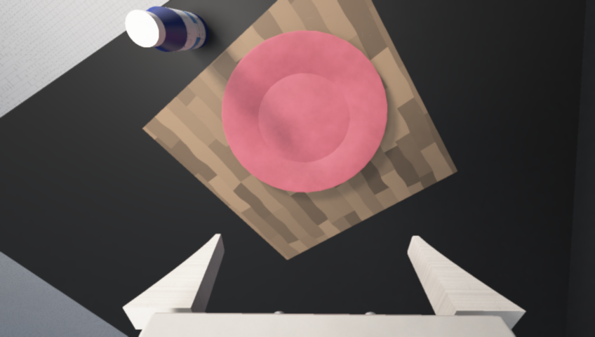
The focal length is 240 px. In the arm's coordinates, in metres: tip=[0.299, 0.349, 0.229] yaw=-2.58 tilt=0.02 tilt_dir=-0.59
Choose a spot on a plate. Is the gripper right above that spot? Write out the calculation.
Plate: at (304, 111)
Going straight down, the gripper lands at: (306, 111)
Error right in the picture ≈ -0.004 m
Error up in the picture ≈ 0.000 m
Picture right, in the arm's axes = (cos(yaw), sin(yaw)) = (cos(-2.58), sin(-2.58)) = (-0.846, -0.533)
Picture up, in the arm's axes = (-sin(yaw), cos(yaw)) = (0.533, -0.846)
Move = error right · picture right + error up · picture up = -0.004 · (-0.846, -0.533) + 0.000 · (0.533, -0.846) = (0.003, 0.002) m
Goal = tip + move = (0.299, 0.349) + (0.003, 0.002) = (0.302, 0.351) m
Distance to move = √(0.003² + 0.002²) = 0.004 m
Lined up (within 0.02 m)? 0.004 < 0.02, so yes
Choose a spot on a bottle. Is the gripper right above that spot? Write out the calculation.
Bottle: at (167, 29)
Going straight down, the gripper lands at: (306, 111)
Error right in the picture ≈ -0.144 m
Error up in the picture ≈ 0.109 m
Picture right, in the arm's axes = (cos(yaw), sin(yaw)) = (cos(-2.58), sin(-2.58)) = (-0.846, -0.533)
Picture up, in the arm's axes = (-sin(yaw), cos(yaw)) = (0.533, -0.846)
Move = error right · picture right + error up · picture up = -0.144 · (-0.846, -0.533) + 0.109 · (0.533, -0.846) = (0.180, -0.015) m
Goal = tip + move = (0.299, 0.349) + (0.180, -0.015) = (0.479, 0.334) m
Distance to move = √(0.180² + (-0.015)²) = 0.181 m
Lined up (within 0.02 m)? 0.181 ≥ 0.02, so no
